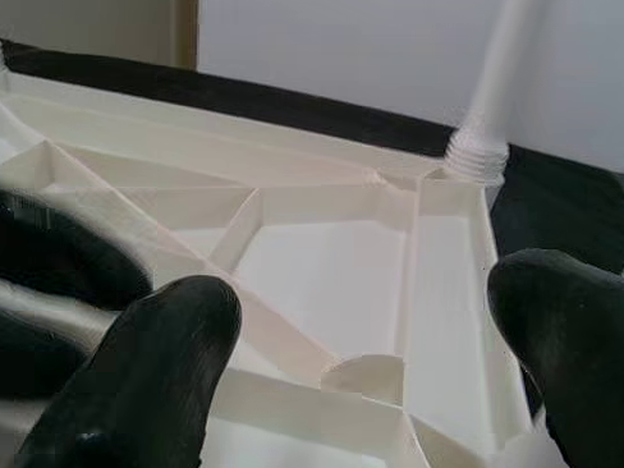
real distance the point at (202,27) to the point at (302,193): 35.0 centimeters
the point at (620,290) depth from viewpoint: 7.4 centimeters
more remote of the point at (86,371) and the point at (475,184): the point at (475,184)
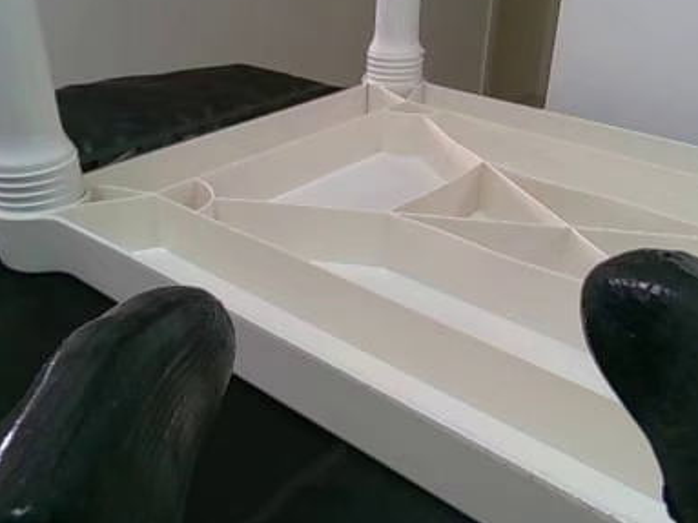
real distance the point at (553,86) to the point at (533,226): 19.2 centimeters
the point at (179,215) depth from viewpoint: 33.1 centimeters
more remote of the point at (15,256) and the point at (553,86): the point at (553,86)
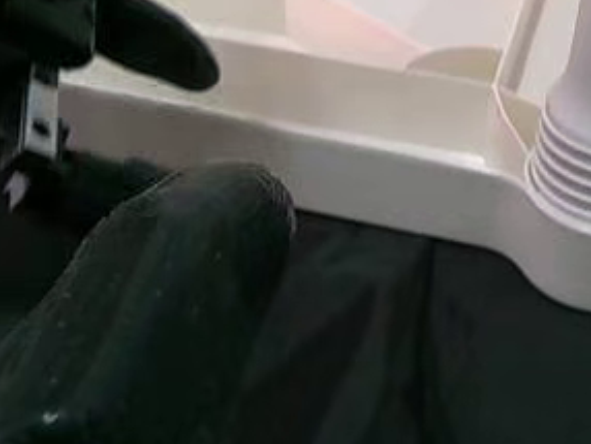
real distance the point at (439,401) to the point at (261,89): 11.1 centimeters
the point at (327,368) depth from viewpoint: 20.7 centimeters
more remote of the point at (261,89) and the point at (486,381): the point at (261,89)
